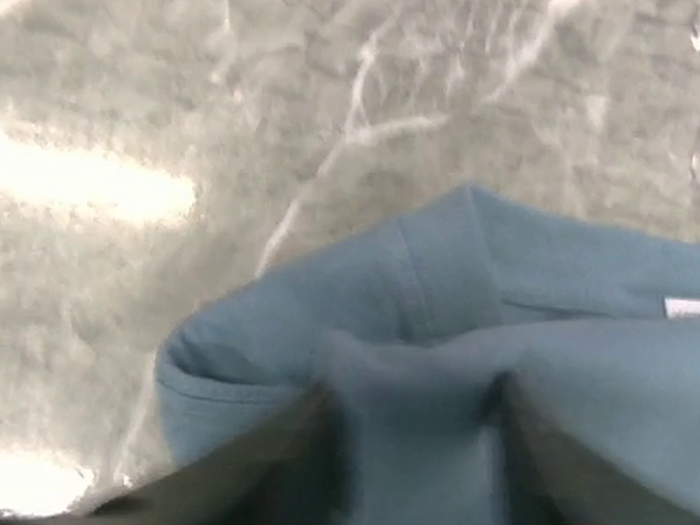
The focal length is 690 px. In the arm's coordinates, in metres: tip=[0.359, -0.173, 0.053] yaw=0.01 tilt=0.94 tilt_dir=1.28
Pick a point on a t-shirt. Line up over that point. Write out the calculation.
T-shirt: at (692, 389)
Where the gripper would land: (404, 378)
Gap right in the picture ≈ 0.079 m
Gap up in the picture ≈ -0.005 m
Picture right, in the arm's axes = (cos(yaw), sin(yaw)) = (cos(0.01), sin(0.01)) = (1.000, 0.010)
Picture up, in the arm's axes = (-sin(yaw), cos(yaw)) = (-0.010, 1.000)
Move = gap right × picture right + gap up × picture up = 0.079 × (1.000, 0.010) + (-0.005) × (-0.010, 1.000) = (0.079, -0.004) m
Goal = tip + move = (0.359, -0.173) + (0.079, -0.004) = (0.438, -0.177) m
Distance to move = √(0.079² + (-0.004)²) = 0.079 m
Lined up before moving (within 0.02 m)? 0.079 ≥ 0.02, so no
